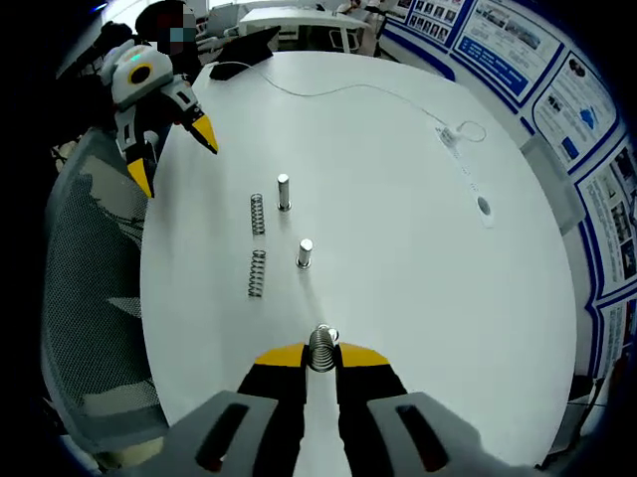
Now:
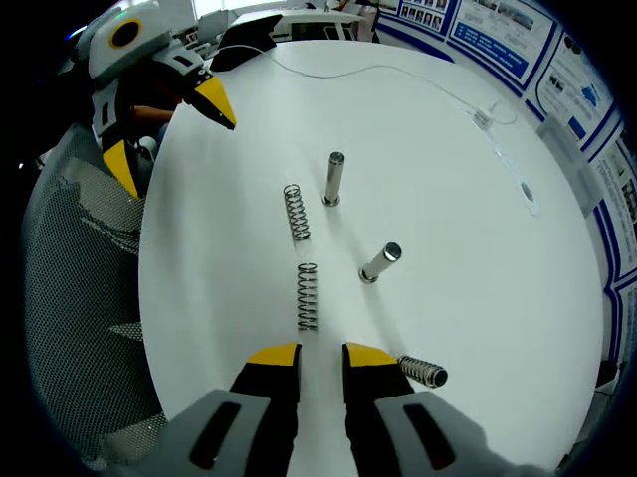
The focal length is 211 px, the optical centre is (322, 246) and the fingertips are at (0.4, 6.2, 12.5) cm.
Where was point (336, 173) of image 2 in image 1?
[284, 189]
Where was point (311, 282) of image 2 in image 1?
[260, 263]
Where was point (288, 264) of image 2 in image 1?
[247, 250]
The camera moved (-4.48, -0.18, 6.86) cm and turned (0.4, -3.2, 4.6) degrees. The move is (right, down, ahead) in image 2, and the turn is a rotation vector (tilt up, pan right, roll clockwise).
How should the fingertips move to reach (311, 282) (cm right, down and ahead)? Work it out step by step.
In image 1: (260, 263)
Lens distortion: small
Without the rotation = (260, 263) rotated by (-0.4, 3.2, -4.6) degrees = (274, 269)
Shift in x = 274 − 311 = -37 px
Pixels from centre = 274 − 322 = -48 px
Depth = (focal length × move right − pixels from centre × move ahead) ÷ shift = (211 × (-4.48) − (-48) × 6.86) ÷ (-37) = (-945.28 − (-329.28)) ÷ (-37) = -616 ÷ (-37) = 16.6 cm
Right of the camera = (x − centre x) × depth ÷ focal length = (311 − 322) × 16.6 ÷ 211 = -0.9 cm
Down from the camera = (y − centre y) × depth ÷ focal length = (282 − 246) × 16.6 ÷ 211 = 2.8 cm
From the fingertips = (right, down, depth) − fingertips = (-0.9, 2.8, 16.6) − (0.4, 6.2, 12.5) = (-1.3, -3.4, 4.1) cm
Is that point where the fingertips would close? no
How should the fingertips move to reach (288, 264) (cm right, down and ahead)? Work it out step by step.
In image 1: (247, 250)
Lens distortion: too large to triangulate
Estimated depth ≈ 17.1 cm
Right of the camera = (x − centre x) × depth ÷ focal length = (288 − 322) × 17.1 ÷ 211 = -2.8 cm
Down from the camera = (y − centre y) × depth ÷ focal length = (264 − 246) × 17.1 ÷ 211 = 1.5 cm
From the fingertips = (right, down, depth) − fingertips = (-2.8, 1.5, 17.1) − (0.4, 6.2, 12.5) = (-3.2, -4.7, 4.6) cm
Is that point where the fingertips would close? no
